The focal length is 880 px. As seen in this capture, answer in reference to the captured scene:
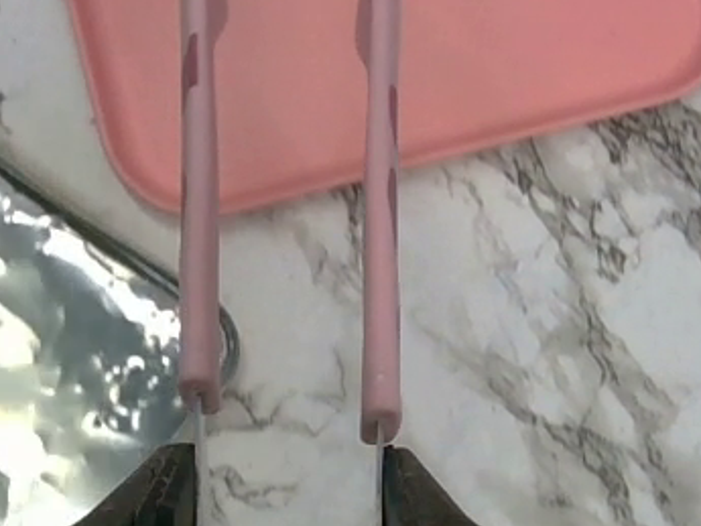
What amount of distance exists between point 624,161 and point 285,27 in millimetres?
127

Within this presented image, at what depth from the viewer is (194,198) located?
0.146 m

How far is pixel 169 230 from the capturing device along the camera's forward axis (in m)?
0.306

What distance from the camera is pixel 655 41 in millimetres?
318

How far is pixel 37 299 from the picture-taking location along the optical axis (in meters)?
0.299

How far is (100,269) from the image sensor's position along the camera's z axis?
0.987ft

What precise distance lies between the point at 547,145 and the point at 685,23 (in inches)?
2.52

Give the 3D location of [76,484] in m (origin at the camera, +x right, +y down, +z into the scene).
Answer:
(-0.094, 0.075, 0.292)

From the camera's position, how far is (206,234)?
0.472ft

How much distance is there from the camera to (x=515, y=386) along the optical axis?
30.5 centimetres

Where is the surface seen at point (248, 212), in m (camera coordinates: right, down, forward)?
(-0.035, -0.017, 0.308)

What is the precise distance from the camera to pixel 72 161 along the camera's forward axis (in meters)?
0.308

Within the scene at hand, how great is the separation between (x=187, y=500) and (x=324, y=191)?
0.194 meters

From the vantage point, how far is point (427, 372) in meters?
0.304

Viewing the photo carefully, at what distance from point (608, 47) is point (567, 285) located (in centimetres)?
8.4

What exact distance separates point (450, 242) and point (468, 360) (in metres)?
0.041

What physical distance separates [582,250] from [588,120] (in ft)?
0.145

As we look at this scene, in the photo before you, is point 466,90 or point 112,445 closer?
point 112,445

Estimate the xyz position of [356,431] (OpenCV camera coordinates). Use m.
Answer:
(0.002, 0.058, 0.301)

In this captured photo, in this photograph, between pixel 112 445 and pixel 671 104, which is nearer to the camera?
pixel 112 445
